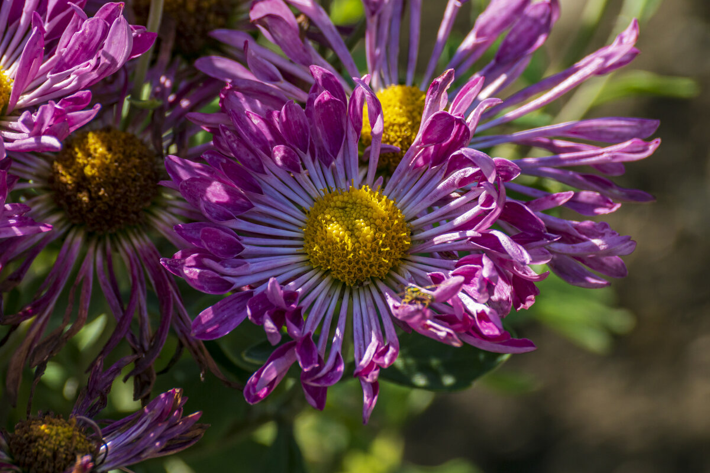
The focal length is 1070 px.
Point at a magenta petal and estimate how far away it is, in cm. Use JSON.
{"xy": [270, 373], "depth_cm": 16.4}
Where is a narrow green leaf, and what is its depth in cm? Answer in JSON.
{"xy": [646, 86], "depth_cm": 25.4}
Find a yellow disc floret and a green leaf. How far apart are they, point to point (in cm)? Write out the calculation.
Yellow disc floret: at (104, 180), depth ≈ 19.3 cm
Green leaf: at (438, 365), depth ≈ 19.8 cm
Gap in the image plane ≈ 6.9 cm
Depth gap = 19.8 − 19.3 = 0.5 cm
Total distance = √(gap in the image plane² + depth gap²) = √(6.9² + 0.5²) = 6.9 cm
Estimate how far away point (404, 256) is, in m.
0.18
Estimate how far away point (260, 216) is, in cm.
18.9
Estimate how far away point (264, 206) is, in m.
0.19
